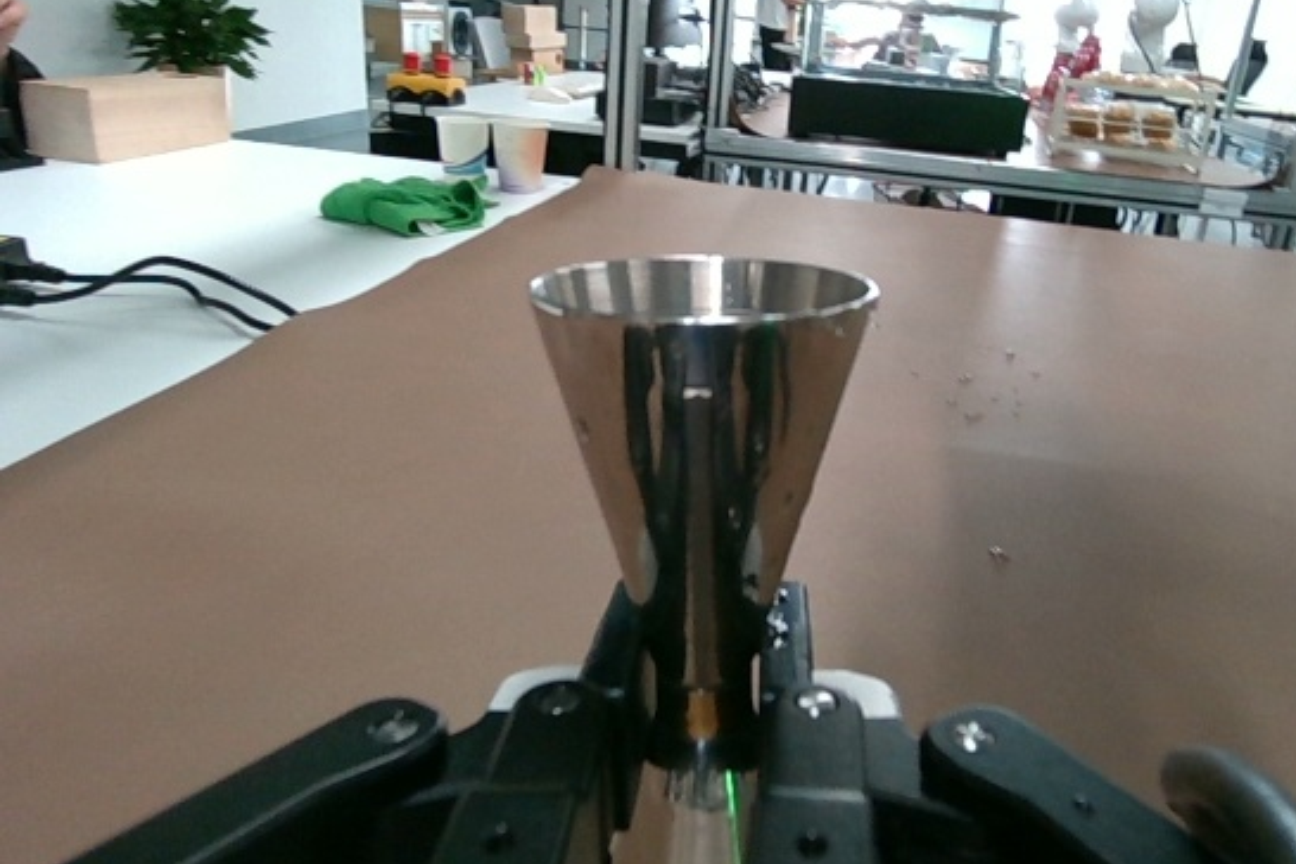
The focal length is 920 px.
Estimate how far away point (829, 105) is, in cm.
185.4
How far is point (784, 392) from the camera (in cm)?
10.3
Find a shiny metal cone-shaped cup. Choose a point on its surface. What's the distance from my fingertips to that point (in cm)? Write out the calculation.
Where the fingertips would meet: at (708, 666), depth ≈ 16.4 cm
Shiny metal cone-shaped cup: at (699, 366), depth ≈ 9.9 cm
Ahead = object depth - fingertip depth = 9.9 - 16.4 = -6.5 cm
Right of the fingertips ≈ 0.3 cm
Down from the fingertips ≈ -5.7 cm
Total distance = sqrt(ahead^2 + right^2 + down^2) = sqrt((-6.5)^2 + 0.3^2 + (-5.7)^2) = 8.7 cm
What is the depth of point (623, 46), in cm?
122.4
